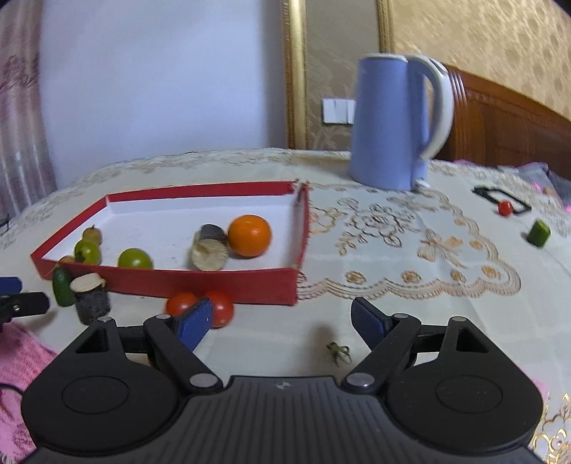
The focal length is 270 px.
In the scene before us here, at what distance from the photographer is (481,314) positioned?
166 millimetres

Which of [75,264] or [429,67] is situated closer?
[75,264]

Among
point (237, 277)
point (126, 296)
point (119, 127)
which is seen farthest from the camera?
point (119, 127)

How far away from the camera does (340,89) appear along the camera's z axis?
818 mm

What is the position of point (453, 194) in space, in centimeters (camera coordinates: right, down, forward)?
(29.9, -7.8, 39.5)

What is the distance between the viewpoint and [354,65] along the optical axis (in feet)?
2.54

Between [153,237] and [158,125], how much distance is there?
0.86 m

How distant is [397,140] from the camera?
0.37 metres

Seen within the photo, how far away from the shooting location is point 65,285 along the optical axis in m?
0.19

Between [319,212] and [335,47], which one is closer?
[319,212]

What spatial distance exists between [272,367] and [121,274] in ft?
0.47

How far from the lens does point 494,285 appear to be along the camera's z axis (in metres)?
0.19

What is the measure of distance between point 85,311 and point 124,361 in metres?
0.17

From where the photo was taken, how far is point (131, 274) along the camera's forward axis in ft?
0.62

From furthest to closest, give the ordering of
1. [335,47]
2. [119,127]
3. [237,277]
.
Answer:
[119,127] > [335,47] > [237,277]

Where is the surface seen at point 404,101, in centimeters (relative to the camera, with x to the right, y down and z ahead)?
(18.8, -21.3, 34.2)

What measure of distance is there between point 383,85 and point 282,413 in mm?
435

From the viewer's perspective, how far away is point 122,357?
58mm

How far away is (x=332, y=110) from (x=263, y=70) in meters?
0.31

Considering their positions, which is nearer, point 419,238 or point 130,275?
point 130,275

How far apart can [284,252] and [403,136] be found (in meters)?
0.28

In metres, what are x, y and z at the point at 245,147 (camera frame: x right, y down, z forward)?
(-0.146, -0.357, 0.997)

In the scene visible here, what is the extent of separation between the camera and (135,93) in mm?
859
